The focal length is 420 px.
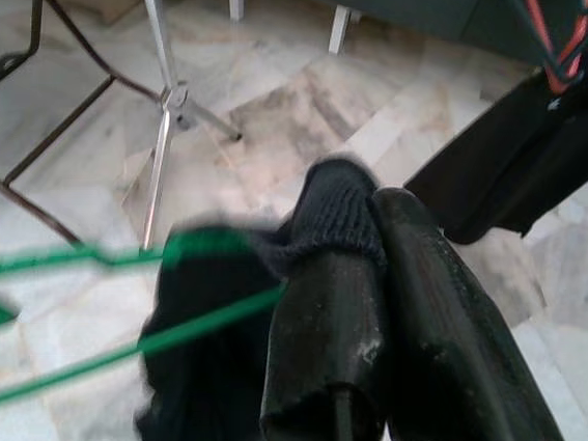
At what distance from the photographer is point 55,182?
3.395 ft

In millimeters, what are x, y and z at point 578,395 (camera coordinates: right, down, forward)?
(592, 365, 870)

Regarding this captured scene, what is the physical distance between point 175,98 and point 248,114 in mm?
403

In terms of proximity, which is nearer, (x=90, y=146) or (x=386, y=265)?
(x=386, y=265)

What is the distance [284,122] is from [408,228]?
1.196 meters

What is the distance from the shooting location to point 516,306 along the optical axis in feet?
3.171

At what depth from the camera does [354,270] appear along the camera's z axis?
0.201 feet

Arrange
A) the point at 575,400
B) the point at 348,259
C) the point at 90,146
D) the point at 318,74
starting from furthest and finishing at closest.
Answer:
the point at 318,74
the point at 90,146
the point at 575,400
the point at 348,259

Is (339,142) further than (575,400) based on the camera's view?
Yes

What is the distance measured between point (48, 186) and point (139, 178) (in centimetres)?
21.4

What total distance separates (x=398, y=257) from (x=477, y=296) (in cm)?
1.3

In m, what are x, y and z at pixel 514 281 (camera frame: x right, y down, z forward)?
(0.531, 0.147, 1.002)

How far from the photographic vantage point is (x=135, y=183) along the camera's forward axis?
41.76 inches

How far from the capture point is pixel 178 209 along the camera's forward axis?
1024 mm

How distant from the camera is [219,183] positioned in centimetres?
108.2

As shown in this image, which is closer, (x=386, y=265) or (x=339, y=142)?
(x=386, y=265)

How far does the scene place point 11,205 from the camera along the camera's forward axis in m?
0.998

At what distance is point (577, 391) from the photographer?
87.4cm

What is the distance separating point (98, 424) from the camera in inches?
30.84

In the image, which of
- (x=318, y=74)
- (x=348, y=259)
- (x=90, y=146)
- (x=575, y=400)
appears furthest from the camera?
(x=318, y=74)

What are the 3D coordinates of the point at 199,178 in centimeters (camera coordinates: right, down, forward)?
(-24.3, -10.7, 108.4)

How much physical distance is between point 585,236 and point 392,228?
4.188 feet
